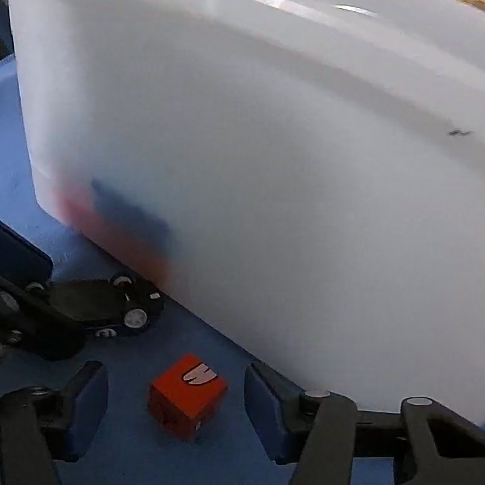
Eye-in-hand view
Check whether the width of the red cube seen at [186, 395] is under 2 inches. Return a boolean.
True
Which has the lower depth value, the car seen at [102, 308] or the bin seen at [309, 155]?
The bin is in front.
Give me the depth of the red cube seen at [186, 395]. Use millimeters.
About 151 millimeters from the camera.
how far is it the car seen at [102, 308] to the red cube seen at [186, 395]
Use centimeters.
The distance is about 5 centimeters.
